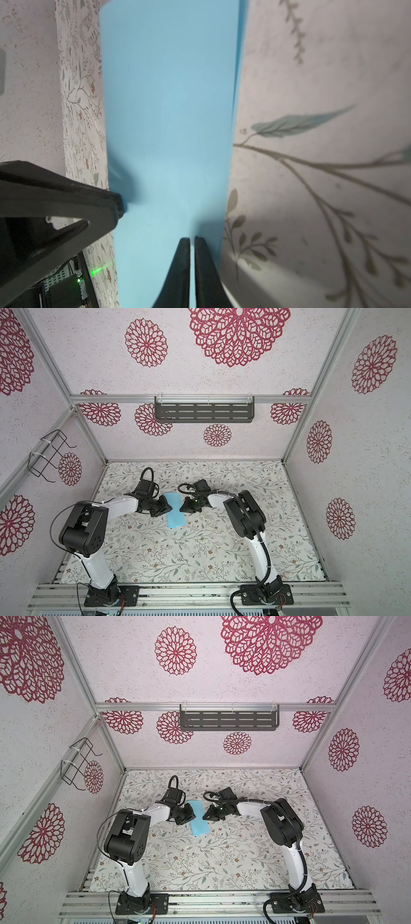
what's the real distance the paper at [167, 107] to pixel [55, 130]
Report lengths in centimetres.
55.6
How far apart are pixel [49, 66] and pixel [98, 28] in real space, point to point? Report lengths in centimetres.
36.9
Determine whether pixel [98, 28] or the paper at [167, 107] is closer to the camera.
paper at [167, 107]
